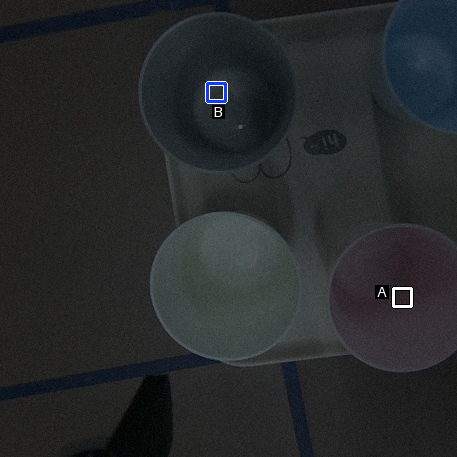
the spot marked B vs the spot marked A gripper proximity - the spot marked A
